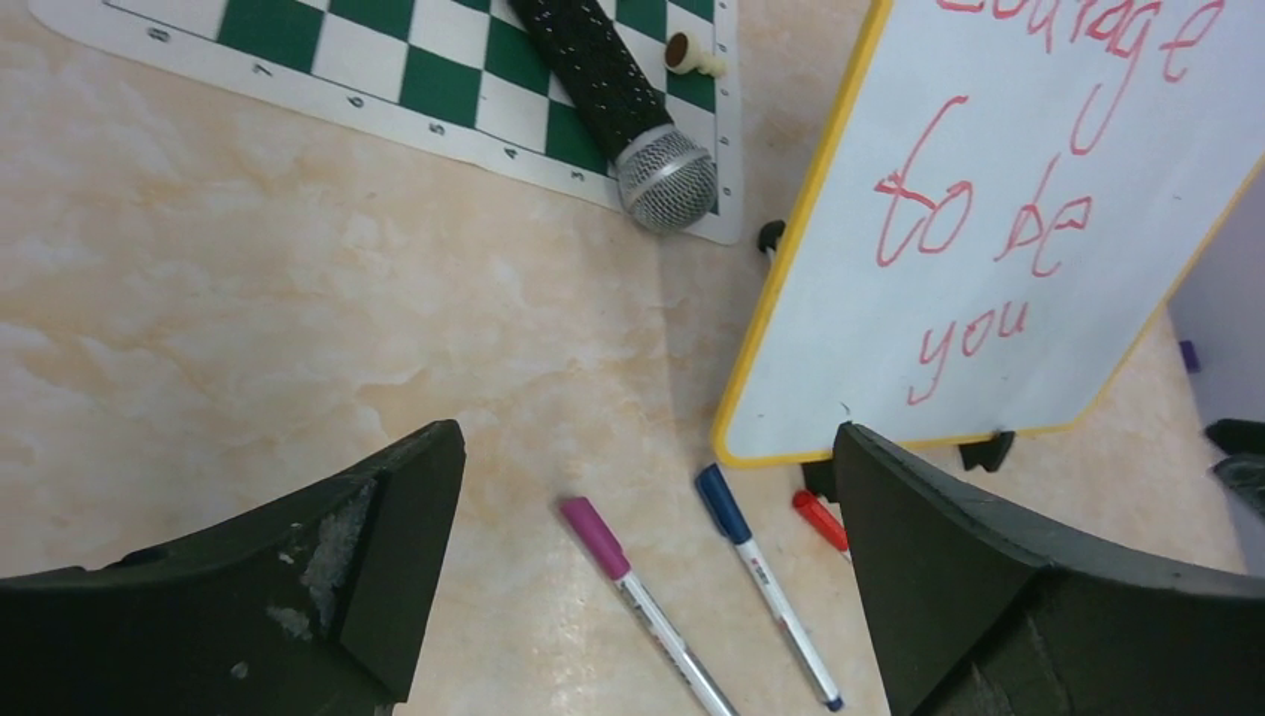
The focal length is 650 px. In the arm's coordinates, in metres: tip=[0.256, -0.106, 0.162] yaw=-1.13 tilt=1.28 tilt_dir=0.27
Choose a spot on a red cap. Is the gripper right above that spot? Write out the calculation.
Red cap: pixel (810, 507)
Going straight down, the gripper lands at: (468, 512)
Error right in the picture ≈ 0.187 m
Error up in the picture ≈ 0.015 m
Picture right, in the arm's axes = (cos(yaw), sin(yaw)) = (cos(-1.13), sin(-1.13)) = (0.427, -0.904)
Picture up, in the arm's axes = (-sin(yaw), cos(yaw)) = (0.904, 0.427)
Move = error right * picture right + error up * picture up = 0.187 * (0.427, -0.904) + 0.015 * (0.904, 0.427) = (0.093, -0.163) m
New position = tip + move = (0.256, -0.106) + (0.093, -0.163) = (0.349, -0.269) m
Distance to move = sqrt(0.093^2 + (-0.163)^2) = 0.188 m
Lined up (within 0.02 m)? 0.188 >= 0.02, so no
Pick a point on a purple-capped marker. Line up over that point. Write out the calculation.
Purple-capped marker: pixel (582, 515)
Going straight down, the gripper lands at: (468, 512)
Error right in the picture ≈ 0.047 m
Error up in the picture ≈ 0.001 m
Picture right, in the arm's axes = (cos(yaw), sin(yaw)) = (cos(-1.13), sin(-1.13)) = (0.427, -0.904)
Picture up, in the arm's axes = (-sin(yaw), cos(yaw)) = (0.904, 0.427)
Move = error right * picture right + error up * picture up = 0.047 * (0.427, -0.904) + 0.001 * (0.904, 0.427) = (0.021, -0.042) m
New position = tip + move = (0.256, -0.106) + (0.021, -0.042) = (0.277, -0.148) m
Distance to move = sqrt(0.021^2 + (-0.042)^2) = 0.047 m
Lined up already (within 0.02 m)? 0.047 >= 0.02, so no
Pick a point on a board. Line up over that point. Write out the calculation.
Board: pixel (419, 70)
Going straight down, the gripper lands at: (468, 512)
Error right in the picture ≈ -0.049 m
Error up in the picture ≈ 0.207 m
Picture right, in the arm's axes = (cos(yaw), sin(yaw)) = (cos(-1.13), sin(-1.13)) = (0.427, -0.904)
Picture up, in the arm's axes = (-sin(yaw), cos(yaw)) = (0.904, 0.427)
Move = error right * picture right + error up * picture up = -0.049 * (0.427, -0.904) + 0.207 * (0.904, 0.427) = (0.166, 0.133) m
New position = tip + move = (0.256, -0.106) + (0.166, 0.133) = (0.422, 0.027) m
Distance to move = sqrt(0.166^2 + 0.133^2) = 0.213 m
Lined up already (within 0.02 m)? 0.213 >= 0.02, so no
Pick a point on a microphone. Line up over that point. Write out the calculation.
Microphone: pixel (666, 167)
Going straight down, the gripper lands at: (468, 512)
Error right in the picture ≈ 0.066 m
Error up in the picture ≈ 0.165 m
Picture right, in the arm's axes = (cos(yaw), sin(yaw)) = (cos(-1.13), sin(-1.13)) = (0.427, -0.904)
Picture up, in the arm's axes = (-sin(yaw), cos(yaw)) = (0.904, 0.427)
Move = error right * picture right + error up * picture up = 0.066 * (0.427, -0.904) + 0.165 * (0.904, 0.427) = (0.177, 0.011) m
New position = tip + move = (0.256, -0.106) + (0.177, 0.011) = (0.433, -0.095) m
Distance to move = sqrt(0.177^2 + 0.011^2) = 0.177 m
Lined up already (within 0.02 m)? 0.177 >= 0.02, so no
